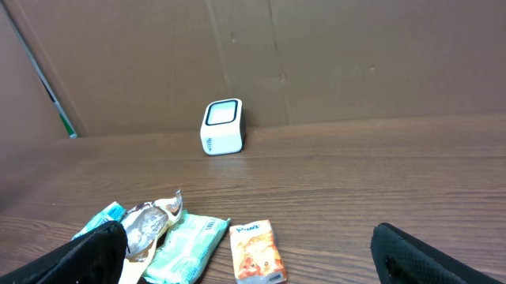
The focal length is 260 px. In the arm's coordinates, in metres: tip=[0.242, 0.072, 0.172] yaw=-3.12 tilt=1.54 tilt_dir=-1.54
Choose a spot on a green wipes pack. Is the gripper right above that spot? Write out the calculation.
Green wipes pack: at (178, 264)
Where the gripper would land: below the image
Offset right in the image: about -0.115 m
Offset up in the image: about 0.123 m
Image right, in the arm's axes = (cos(yaw), sin(yaw)) = (cos(-3.12), sin(-3.12)) = (-1.000, -0.022)
Image up, in the arm's axes = (-sin(yaw), cos(yaw)) = (0.022, -1.000)
Move = offset right * image right + offset up * image up = -0.115 * (-1.000, -0.022) + 0.123 * (0.022, -1.000) = (0.118, -0.120) m
Goal = tip + move = (0.242, 0.072) + (0.118, -0.120) = (0.360, -0.048) m
Length of the move = sqrt(0.118^2 + (-0.120)^2) = 0.168 m
Lined up (within 0.02 m)? 0.168 >= 0.02, so no
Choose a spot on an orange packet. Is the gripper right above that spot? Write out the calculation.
Orange packet: at (258, 267)
Where the gripper would land: below the image
Offset right in the image: about -0.025 m
Offset up in the image: about 0.107 m
Image right, in the arm's axes = (cos(yaw), sin(yaw)) = (cos(-3.12), sin(-3.12)) = (-1.000, -0.022)
Image up, in the arm's axes = (-sin(yaw), cos(yaw)) = (0.022, -1.000)
Move = offset right * image right + offset up * image up = -0.025 * (-1.000, -0.022) + 0.107 * (0.022, -1.000) = (0.027, -0.106) m
Goal = tip + move = (0.242, 0.072) + (0.027, -0.106) = (0.269, -0.034) m
Length of the move = sqrt(0.027^2 + (-0.106)^2) = 0.109 m
Lined up (within 0.02 m)? 0.109 >= 0.02, so no
